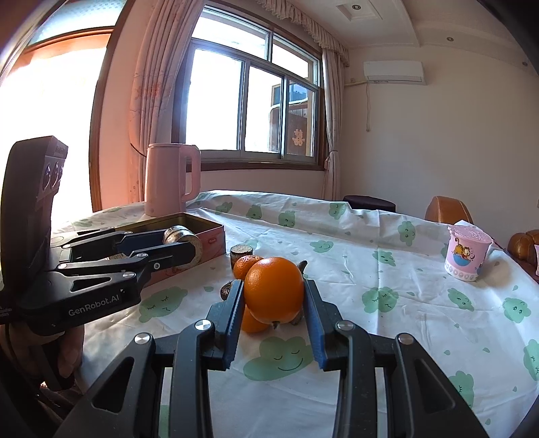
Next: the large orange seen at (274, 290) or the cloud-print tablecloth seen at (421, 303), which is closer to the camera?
The large orange
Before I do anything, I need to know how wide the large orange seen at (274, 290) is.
1.3 inches
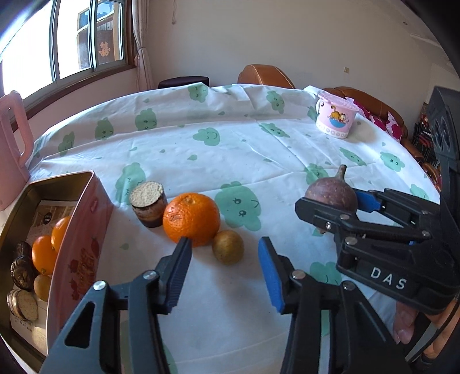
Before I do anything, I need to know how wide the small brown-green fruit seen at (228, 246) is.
0.9 inches
